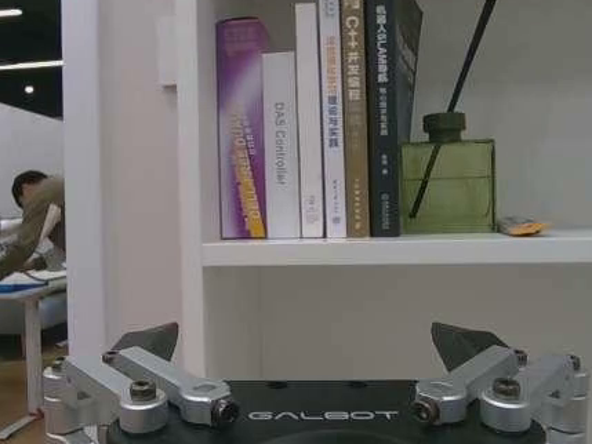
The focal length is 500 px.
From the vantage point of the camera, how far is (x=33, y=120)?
4.734 meters

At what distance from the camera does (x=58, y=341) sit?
4148mm

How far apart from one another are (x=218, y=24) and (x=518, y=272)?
47.0cm

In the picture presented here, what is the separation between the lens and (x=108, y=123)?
0.684m

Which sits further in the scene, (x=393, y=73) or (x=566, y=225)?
(x=566, y=225)

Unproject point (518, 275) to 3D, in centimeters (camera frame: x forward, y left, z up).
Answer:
(64.9, -27.8, -6.6)

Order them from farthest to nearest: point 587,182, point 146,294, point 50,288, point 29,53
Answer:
1. point 29,53
2. point 50,288
3. point 146,294
4. point 587,182

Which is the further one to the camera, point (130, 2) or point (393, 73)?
point (130, 2)

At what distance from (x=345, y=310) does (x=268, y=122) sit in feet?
0.981

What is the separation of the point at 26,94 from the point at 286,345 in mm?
5847

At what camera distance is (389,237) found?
0.456 metres

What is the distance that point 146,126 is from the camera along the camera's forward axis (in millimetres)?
678

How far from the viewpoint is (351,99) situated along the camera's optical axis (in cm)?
46.5

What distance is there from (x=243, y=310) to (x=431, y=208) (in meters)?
0.239

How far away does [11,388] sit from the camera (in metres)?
3.169

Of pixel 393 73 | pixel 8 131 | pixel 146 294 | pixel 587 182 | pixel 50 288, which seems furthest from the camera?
pixel 8 131

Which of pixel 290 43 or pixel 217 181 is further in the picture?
pixel 290 43

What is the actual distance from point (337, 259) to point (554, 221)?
1.184 ft

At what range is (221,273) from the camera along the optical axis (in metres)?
0.489

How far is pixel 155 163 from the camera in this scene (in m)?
0.680

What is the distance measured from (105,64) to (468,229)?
527 millimetres

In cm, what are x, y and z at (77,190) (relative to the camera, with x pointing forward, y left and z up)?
(68.0, 30.7, 4.4)

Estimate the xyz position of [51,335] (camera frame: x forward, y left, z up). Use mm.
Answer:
(4119, 2065, -958)
